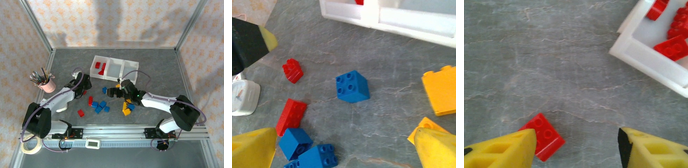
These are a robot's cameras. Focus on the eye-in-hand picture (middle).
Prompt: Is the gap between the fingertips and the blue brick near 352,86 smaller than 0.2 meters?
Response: Yes.

